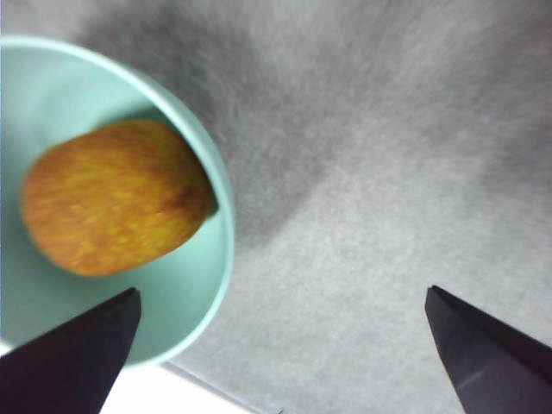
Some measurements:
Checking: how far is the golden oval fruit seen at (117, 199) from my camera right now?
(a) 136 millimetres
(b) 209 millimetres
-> (a) 136 millimetres
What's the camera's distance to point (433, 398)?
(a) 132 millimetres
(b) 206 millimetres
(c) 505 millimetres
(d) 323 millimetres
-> (b) 206 millimetres
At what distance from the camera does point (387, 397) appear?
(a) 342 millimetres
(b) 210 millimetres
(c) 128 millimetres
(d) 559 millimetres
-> (b) 210 millimetres
